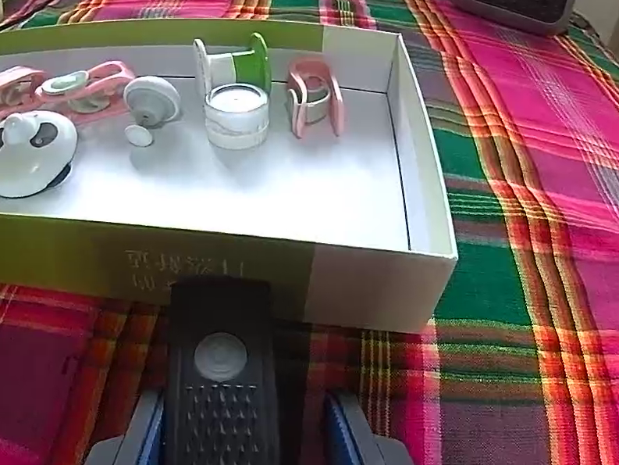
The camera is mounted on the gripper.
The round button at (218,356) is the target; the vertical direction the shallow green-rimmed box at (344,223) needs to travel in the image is down.
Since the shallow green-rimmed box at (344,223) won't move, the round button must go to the right in the image to meet it.
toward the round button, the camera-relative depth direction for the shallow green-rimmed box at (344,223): closer
